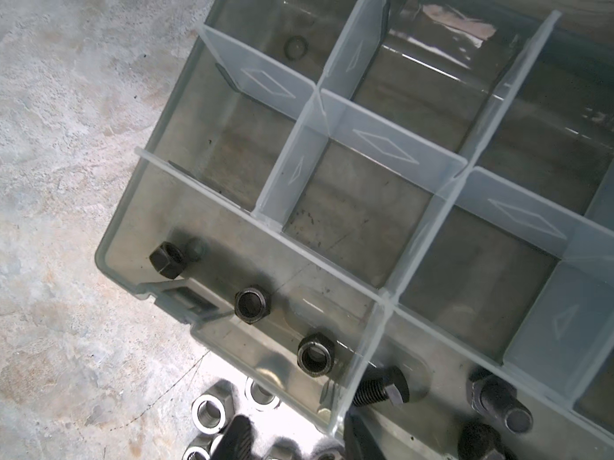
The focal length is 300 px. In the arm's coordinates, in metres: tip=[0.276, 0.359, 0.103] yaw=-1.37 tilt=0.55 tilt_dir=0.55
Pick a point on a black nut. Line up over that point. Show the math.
Black nut: pixel (168, 260)
Going straight down, the gripper lands at: (320, 359)
Offset right in the picture ~ -0.093 m
Offset up in the picture ~ 0.056 m
Picture right, in the arm's axes = (cos(yaw), sin(yaw)) = (cos(-1.37), sin(-1.37)) = (0.199, -0.980)
Picture up, in the arm's axes = (-sin(yaw), cos(yaw)) = (0.980, 0.199)
Move = offset right * picture right + offset up * picture up = -0.093 * (0.199, -0.980) + 0.056 * (0.980, 0.199) = (0.036, 0.102) m
Goal = tip + move = (0.276, 0.359) + (0.036, 0.102) = (0.312, 0.461) m
Distance to move = sqrt(0.036**2 + 0.102**2) = 0.108 m
Lined up before the move (within 0.02 m)? 0.108 >= 0.02, so no
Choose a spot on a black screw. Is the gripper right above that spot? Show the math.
Black screw: pixel (387, 388)
Going straight down, the gripper lands at: (320, 359)
Offset right in the picture ~ 0.036 m
Offset up in the picture ~ -0.009 m
Picture right, in the arm's axes = (cos(yaw), sin(yaw)) = (cos(-1.37), sin(-1.37)) = (0.199, -0.980)
Picture up, in the arm's axes = (-sin(yaw), cos(yaw)) = (0.980, 0.199)
Move = offset right * picture right + offset up * picture up = 0.036 * (0.199, -0.980) + (-0.009) * (0.980, 0.199) = (-0.002, -0.037) m
Goal = tip + move = (0.276, 0.359) + (-0.002, -0.037) = (0.274, 0.322) m
Distance to move = sqrt((-0.002)**2 + (-0.037)**2) = 0.037 m
Lined up (within 0.02 m)? 0.037 >= 0.02, so no
